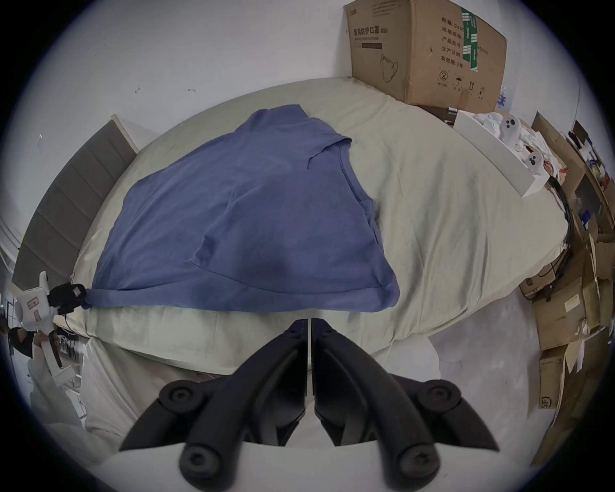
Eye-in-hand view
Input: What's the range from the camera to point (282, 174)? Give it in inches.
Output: 11 in.
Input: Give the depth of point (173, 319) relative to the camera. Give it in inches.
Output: 7 in.
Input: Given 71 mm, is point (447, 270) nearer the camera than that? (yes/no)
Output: No.
